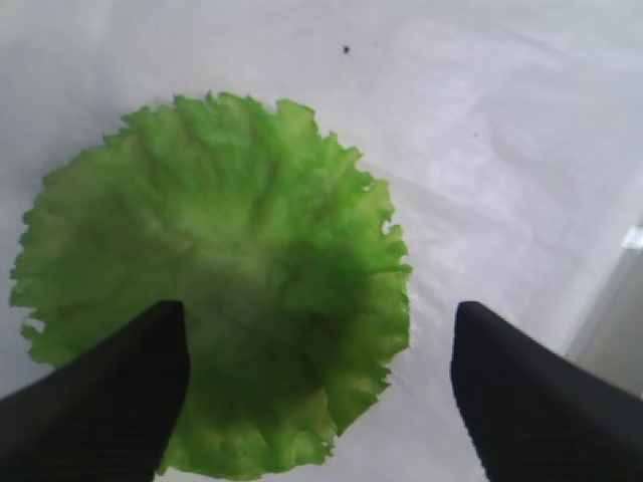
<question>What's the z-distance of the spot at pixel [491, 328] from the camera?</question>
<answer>The camera is separated from the spot at pixel [491, 328] by 10.1 cm.</answer>
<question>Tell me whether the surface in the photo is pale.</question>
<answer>Yes, the surface is a pale whitish colour.</answer>
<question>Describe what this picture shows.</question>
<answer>A round, frilly-edged green piece that looks like lettuce lies on a pale surface, with two dark, blurry gripper fingers reaching in from the bottom of the view.</answer>
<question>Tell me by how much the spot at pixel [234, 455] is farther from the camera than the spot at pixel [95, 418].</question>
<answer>Relative to the camera, the spot at pixel [234, 455] is deeper than the spot at pixel [95, 418] by 7.2 cm.</answer>
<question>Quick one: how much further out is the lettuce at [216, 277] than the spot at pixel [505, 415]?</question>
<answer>The lettuce at [216, 277] sits deeper in the scene than the spot at pixel [505, 415], by 5.5 cm.</answer>
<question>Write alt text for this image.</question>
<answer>A frilly green lettuce-like leaf on a whitish surface near dark gripper fingers.</answer>
